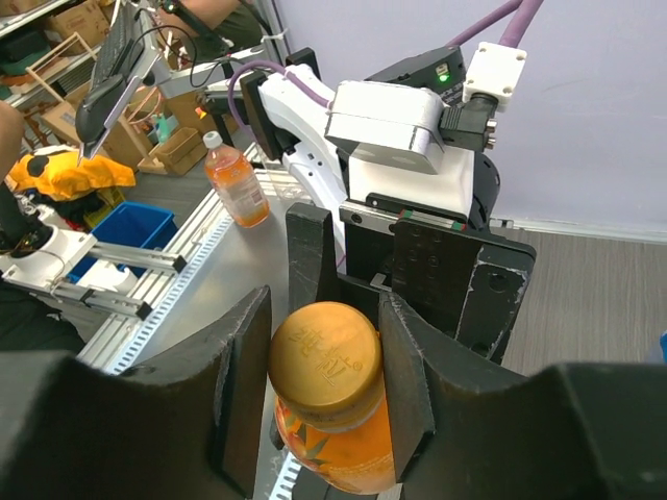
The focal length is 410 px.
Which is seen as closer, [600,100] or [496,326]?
[496,326]

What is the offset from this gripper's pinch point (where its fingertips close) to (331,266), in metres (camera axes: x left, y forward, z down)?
(-0.001, 0.062, -0.009)

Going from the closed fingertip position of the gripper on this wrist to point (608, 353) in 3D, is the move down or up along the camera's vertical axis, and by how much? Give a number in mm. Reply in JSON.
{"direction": "down", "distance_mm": 118}

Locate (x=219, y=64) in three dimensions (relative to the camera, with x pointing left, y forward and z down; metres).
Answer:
(0.196, 0.686, -0.314)

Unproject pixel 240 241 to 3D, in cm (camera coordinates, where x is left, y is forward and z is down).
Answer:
(19.5, 84.2, -1.7)

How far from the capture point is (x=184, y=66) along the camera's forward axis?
70.0cm

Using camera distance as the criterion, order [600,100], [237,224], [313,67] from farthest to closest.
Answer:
[237,224], [600,100], [313,67]

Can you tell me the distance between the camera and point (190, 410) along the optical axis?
0.062 m

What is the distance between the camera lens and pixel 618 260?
2.009 ft

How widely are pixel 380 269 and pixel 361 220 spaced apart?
36 millimetres

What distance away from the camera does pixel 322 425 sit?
13.4 cm

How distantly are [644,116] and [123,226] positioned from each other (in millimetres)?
1721

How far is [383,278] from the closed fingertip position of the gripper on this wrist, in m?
0.083

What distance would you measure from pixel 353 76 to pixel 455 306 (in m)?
0.584

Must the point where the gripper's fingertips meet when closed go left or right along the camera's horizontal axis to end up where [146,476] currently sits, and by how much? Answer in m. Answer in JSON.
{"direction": "left", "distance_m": 0.023}

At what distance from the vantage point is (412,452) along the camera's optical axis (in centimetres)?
9.0

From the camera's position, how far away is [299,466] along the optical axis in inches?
20.71

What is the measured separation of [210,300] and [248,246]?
5.35 inches

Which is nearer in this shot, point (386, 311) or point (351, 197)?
point (386, 311)

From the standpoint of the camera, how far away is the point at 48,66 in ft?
9.668

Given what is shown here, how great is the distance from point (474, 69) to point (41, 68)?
3681 millimetres

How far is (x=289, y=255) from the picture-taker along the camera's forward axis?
20.6 cm

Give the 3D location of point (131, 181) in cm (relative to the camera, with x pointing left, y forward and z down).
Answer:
(115.8, 231.3, -38.6)

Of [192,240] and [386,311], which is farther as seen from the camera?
[192,240]

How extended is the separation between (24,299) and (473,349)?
38.63 inches

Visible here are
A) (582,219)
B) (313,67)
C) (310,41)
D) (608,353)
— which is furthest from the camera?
(582,219)

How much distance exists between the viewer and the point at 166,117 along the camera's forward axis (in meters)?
2.667
